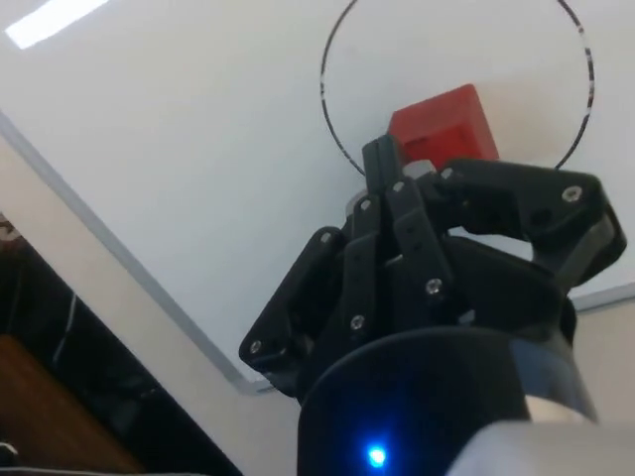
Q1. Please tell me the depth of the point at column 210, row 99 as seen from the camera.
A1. I'd estimate 397 mm.

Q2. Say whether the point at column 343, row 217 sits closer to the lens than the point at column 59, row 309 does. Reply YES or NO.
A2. YES

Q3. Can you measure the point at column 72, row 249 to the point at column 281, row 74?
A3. Around 273 mm.

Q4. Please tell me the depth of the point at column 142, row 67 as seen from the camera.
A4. Its depth is about 395 mm.

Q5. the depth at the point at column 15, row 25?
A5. 402 mm or so.

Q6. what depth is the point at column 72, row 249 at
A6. Depth: 533 mm.

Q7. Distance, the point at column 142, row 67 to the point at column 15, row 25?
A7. approx 91 mm

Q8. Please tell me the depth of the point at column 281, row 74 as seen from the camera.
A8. Approximately 373 mm.

